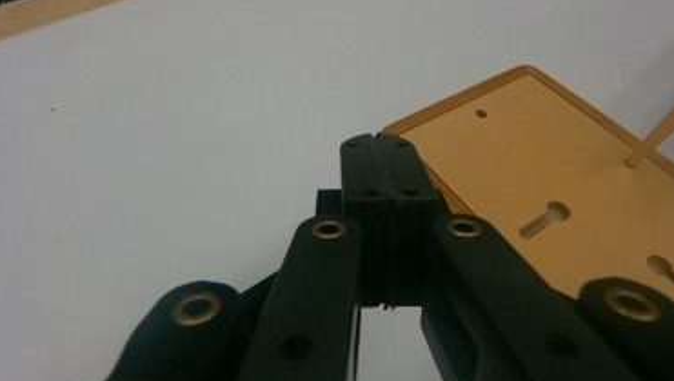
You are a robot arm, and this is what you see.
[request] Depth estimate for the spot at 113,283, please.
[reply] Approximately 180 millimetres
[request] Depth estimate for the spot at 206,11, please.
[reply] Approximately 313 millimetres
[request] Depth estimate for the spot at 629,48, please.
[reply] Approximately 298 millimetres
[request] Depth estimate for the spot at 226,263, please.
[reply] Approximately 187 millimetres
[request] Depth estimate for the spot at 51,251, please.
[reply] Approximately 189 millimetres
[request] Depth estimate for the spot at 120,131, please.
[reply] Approximately 236 millimetres
